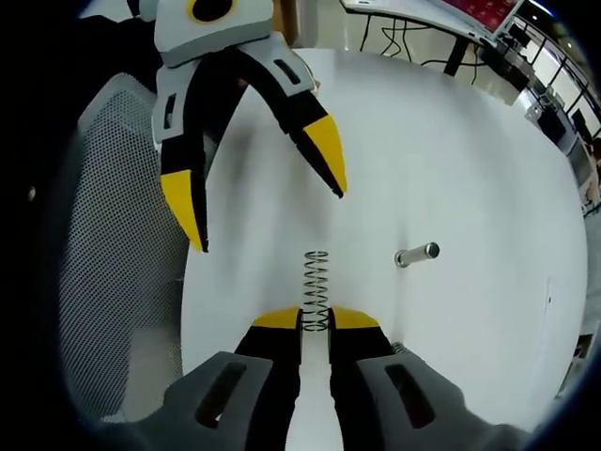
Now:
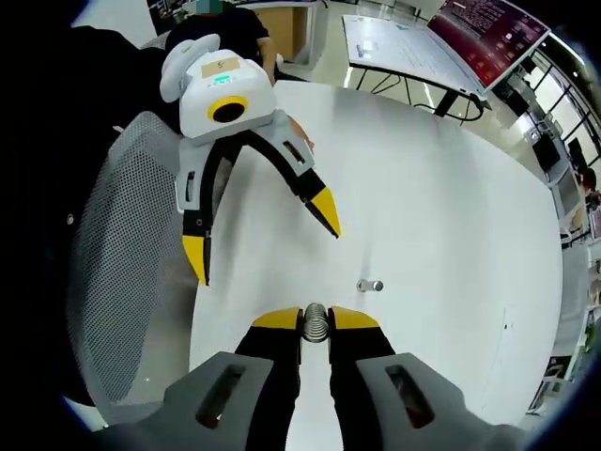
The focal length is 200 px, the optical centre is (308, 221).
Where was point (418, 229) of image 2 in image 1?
[457, 185]
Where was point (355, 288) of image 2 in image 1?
[394, 263]
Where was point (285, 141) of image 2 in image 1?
[278, 59]
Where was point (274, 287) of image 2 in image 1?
[284, 271]
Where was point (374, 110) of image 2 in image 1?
[381, 67]
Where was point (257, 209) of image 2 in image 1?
[257, 173]
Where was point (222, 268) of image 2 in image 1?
[215, 252]
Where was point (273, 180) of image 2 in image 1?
[275, 140]
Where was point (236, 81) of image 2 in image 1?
out of view
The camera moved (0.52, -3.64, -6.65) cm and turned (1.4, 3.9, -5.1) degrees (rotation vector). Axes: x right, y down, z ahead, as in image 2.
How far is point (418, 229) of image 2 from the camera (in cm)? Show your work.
Match in image 1: (457, 185)
Lens distortion: too large to triangulate
Estimated depth ≈ 27.6 cm
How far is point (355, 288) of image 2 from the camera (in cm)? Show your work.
Match in image 1: (394, 263)
Lens distortion: too large to triangulate
Estimated depth ≈ 24.6 cm
